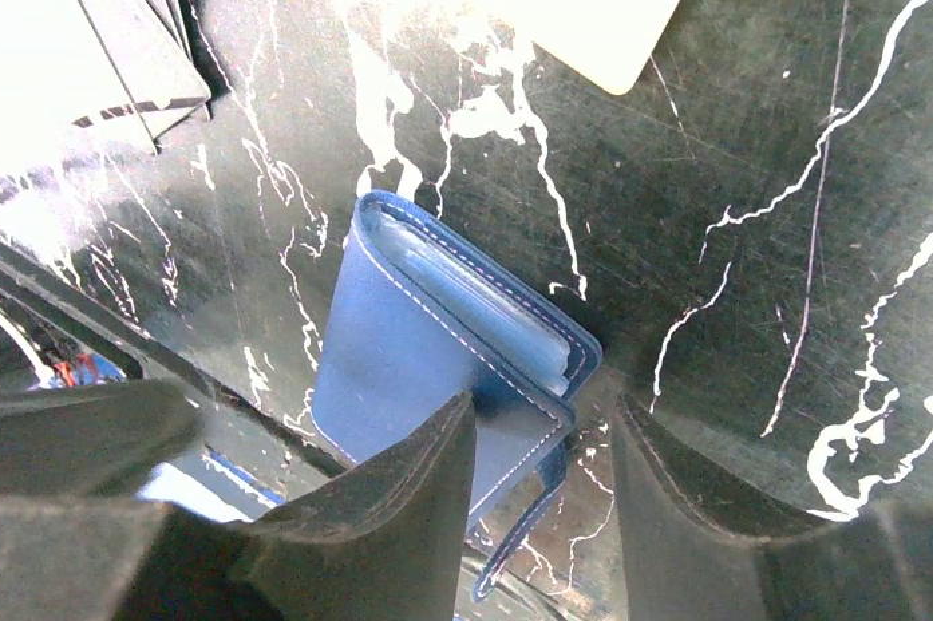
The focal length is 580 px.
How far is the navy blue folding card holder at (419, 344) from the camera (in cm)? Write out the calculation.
Real size ≈ 7.3 cm
Opposite edges: (333, 297), (551, 450)
Size in pixels = √((551 - 333)² + (450 - 297)²) = 266 px
Depth = focal length · real size / size in pixels = 580 · 7.3 / 266 = 15.9 cm
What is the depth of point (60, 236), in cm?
27.2
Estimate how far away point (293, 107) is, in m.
0.153
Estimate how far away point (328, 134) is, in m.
0.152
